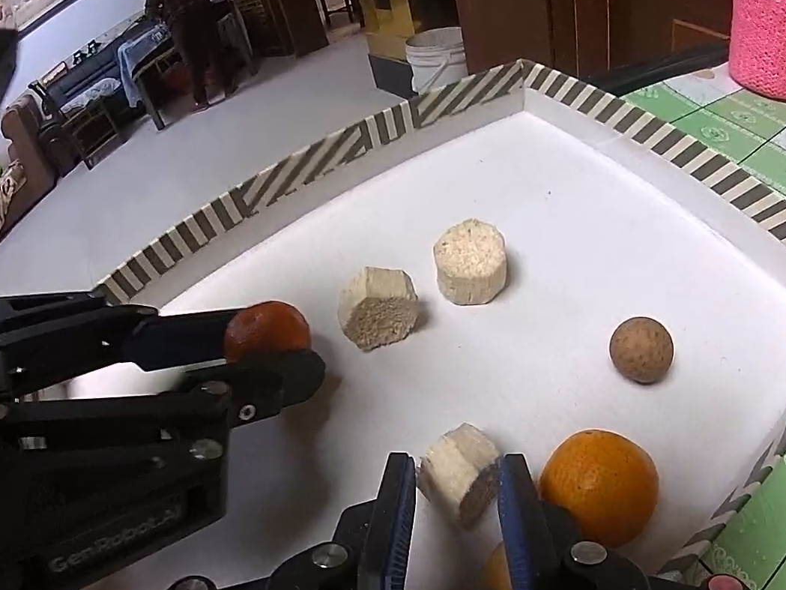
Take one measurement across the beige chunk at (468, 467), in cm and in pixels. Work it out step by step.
Physical size ≈ 2.5 cm
Edge pixels: (433, 504), (493, 442)
Size in the image = √((493 − 433)² + (504 − 442)²) = 86 px
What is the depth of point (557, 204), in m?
0.208
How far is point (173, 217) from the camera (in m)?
1.769
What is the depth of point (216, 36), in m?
2.455
